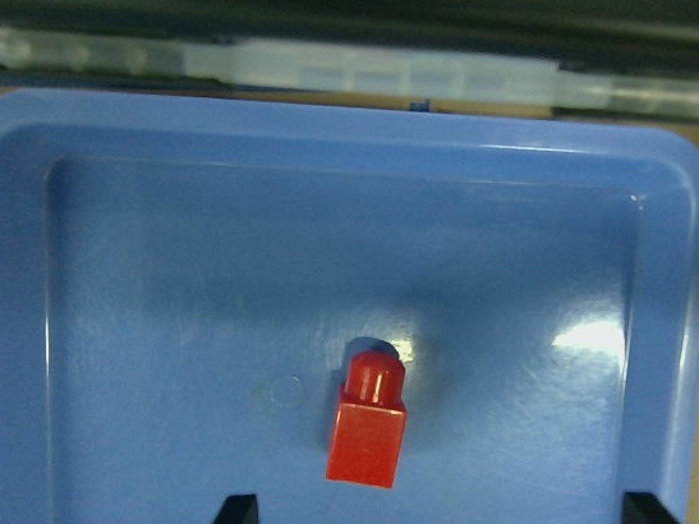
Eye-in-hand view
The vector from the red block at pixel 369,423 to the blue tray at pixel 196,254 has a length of 11.3 centimeters.
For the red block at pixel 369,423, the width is 3.1 centimeters.
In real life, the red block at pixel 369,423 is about 5.9 centimeters long.
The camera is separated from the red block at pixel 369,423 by 26.4 centimeters.
